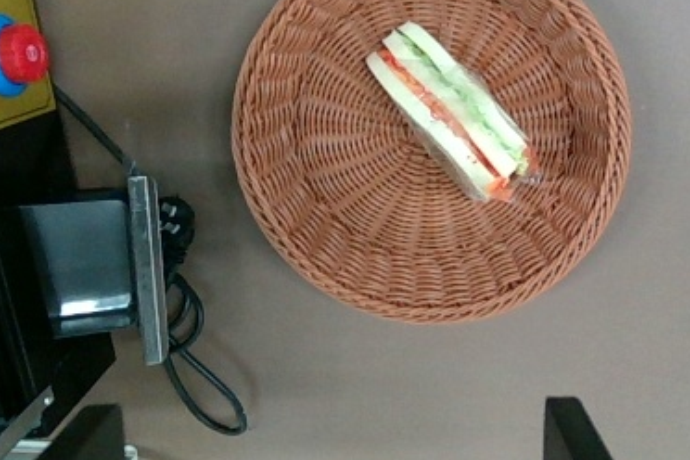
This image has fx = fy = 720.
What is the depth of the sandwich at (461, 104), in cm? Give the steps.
True size ≈ 5.4 cm
Edge pixels: (423, 138), (483, 86)
Size in the image = √((483 − 423)² + (138 − 86)²) = 79 px
Depth = focal length × true size / size in the image = 720 × 5.4 / 79 = 49.2 cm
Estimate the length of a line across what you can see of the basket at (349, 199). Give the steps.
True size ≈ 29.1 cm
Edge pixels: (232, 127), (629, 127)
Size in the image = 629 − 232 = 397 px
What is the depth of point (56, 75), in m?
0.585
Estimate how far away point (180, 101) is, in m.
0.587
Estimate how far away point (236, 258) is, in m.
0.622
